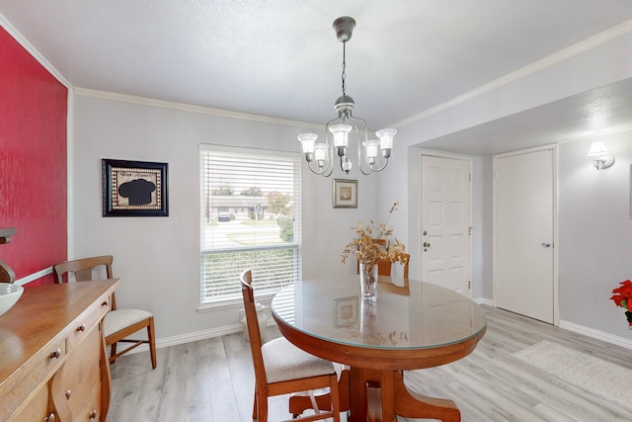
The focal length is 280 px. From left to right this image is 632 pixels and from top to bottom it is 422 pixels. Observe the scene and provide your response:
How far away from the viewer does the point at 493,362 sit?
2475 millimetres

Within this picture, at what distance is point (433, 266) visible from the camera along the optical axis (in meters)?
3.70

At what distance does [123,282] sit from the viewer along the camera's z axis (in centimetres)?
266

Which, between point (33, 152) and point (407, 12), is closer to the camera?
point (407, 12)

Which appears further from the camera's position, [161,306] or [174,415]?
[161,306]

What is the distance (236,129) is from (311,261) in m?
1.78

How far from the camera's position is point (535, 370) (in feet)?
7.70

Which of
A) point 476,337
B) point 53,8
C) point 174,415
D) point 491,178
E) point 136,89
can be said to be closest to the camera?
point 476,337

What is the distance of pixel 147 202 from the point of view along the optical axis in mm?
2754

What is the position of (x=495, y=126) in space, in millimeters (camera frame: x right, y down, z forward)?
(1663, -788, 2627)

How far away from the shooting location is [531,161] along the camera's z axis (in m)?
3.56

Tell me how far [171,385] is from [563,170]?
450 centimetres

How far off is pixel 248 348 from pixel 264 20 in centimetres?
274

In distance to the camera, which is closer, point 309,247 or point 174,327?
point 174,327

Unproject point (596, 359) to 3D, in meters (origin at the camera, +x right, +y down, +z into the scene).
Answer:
(2.50, 1.32, 2.52)

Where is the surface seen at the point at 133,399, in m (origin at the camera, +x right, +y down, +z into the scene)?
(-1.28, 1.33, 1.99)

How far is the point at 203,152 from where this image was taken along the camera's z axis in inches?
118

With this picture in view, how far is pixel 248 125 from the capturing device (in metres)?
3.19

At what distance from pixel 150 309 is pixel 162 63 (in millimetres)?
2214

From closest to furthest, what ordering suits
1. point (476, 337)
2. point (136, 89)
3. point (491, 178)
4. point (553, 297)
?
point (476, 337), point (136, 89), point (553, 297), point (491, 178)

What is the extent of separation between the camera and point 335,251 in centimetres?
367

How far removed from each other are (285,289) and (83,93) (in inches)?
98.9

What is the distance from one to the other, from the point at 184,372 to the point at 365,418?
157 centimetres
